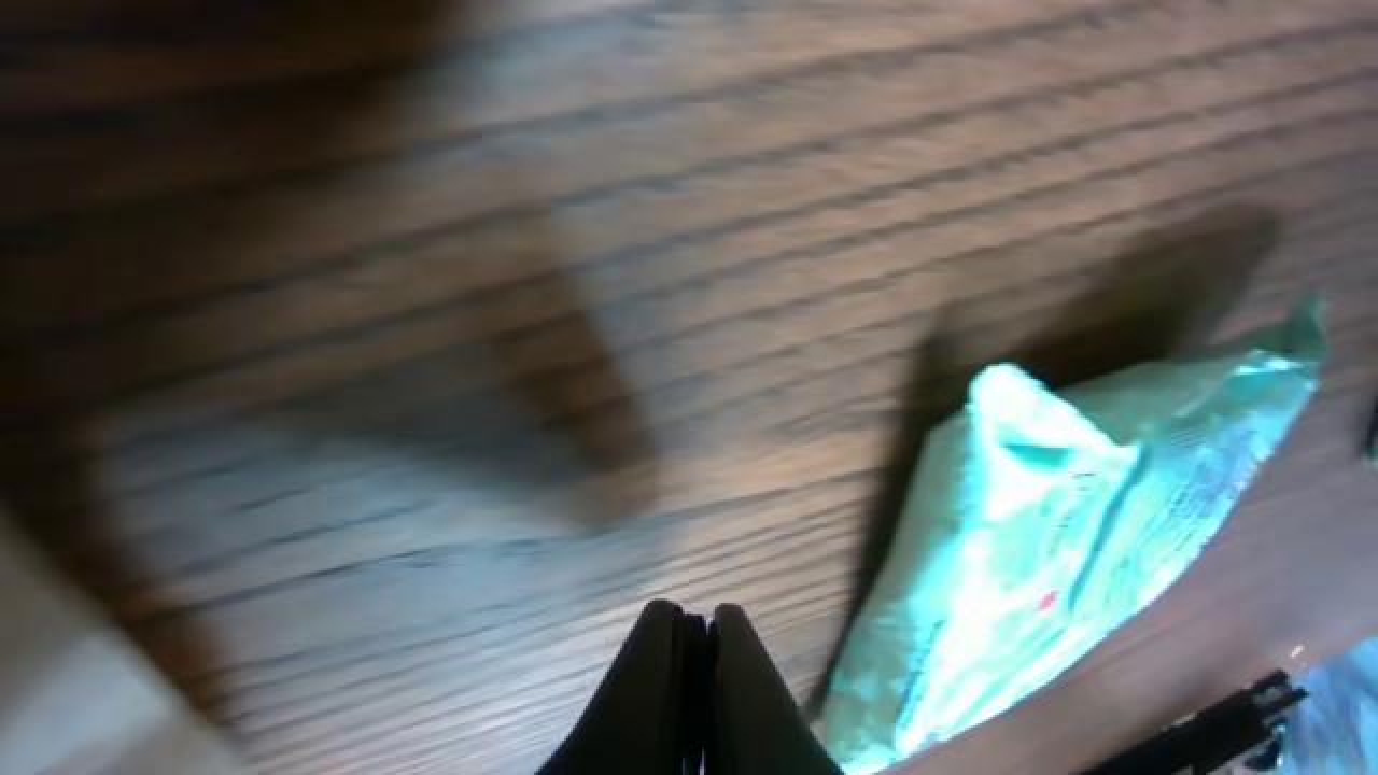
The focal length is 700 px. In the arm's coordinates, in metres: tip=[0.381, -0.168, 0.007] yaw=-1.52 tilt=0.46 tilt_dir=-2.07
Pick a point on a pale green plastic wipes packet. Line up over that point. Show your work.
Pale green plastic wipes packet: at (1079, 485)
Spot straight below the gripper: (645, 549)
Error right in the picture ≈ 0.062 m
Error up in the picture ≈ 0.010 m
Picture right, in the arm's axes = (cos(yaw), sin(yaw)) = (cos(-1.52), sin(-1.52)) = (0.051, -0.999)
Picture up, in the arm's axes = (-sin(yaw), cos(yaw)) = (0.999, 0.051)
Move = error right × picture right + error up × picture up = 0.062 × (0.051, -0.999) + 0.010 × (0.999, 0.051) = (0.013, -0.061) m
Goal = tip + move = (0.381, -0.168) + (0.013, -0.061) = (0.394, -0.229) m
Distance to move = √(0.013² + (-0.061)²) = 0.062 m
Lined up before moving (within 0.02 m)? 0.062 ≥ 0.02, so no
